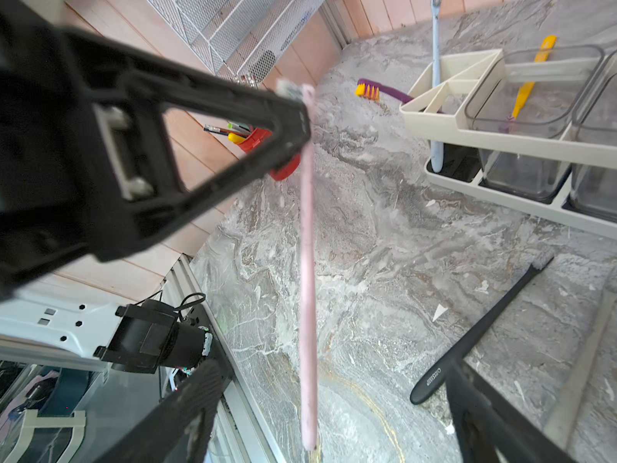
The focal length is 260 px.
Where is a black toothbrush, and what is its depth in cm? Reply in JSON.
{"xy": [431, 381], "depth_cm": 24.5}
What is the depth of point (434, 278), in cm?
29.5
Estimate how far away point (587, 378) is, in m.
0.193
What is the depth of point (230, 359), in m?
0.417
